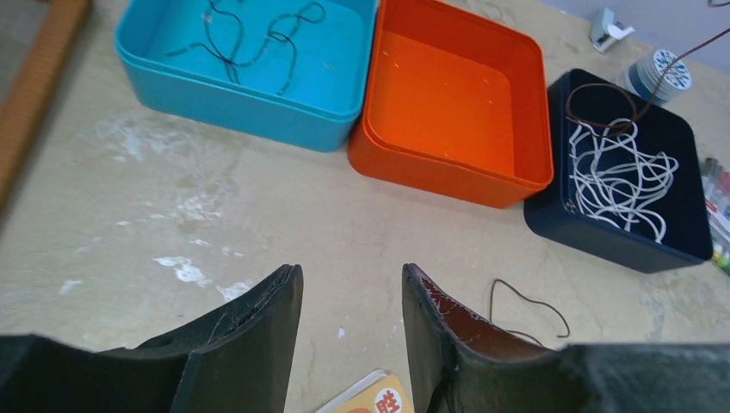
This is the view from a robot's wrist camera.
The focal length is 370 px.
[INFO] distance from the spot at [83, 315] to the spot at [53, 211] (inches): 3
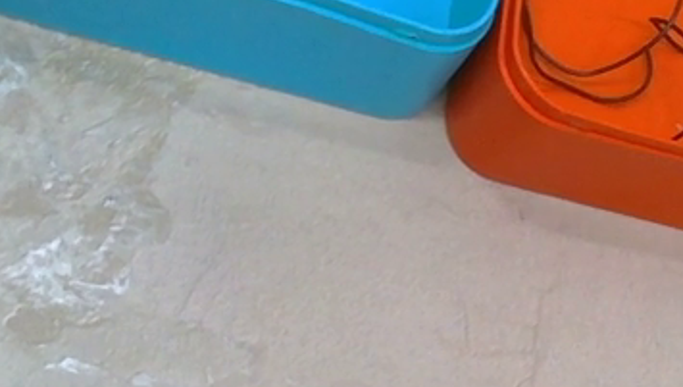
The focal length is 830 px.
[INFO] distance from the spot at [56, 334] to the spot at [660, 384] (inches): 8
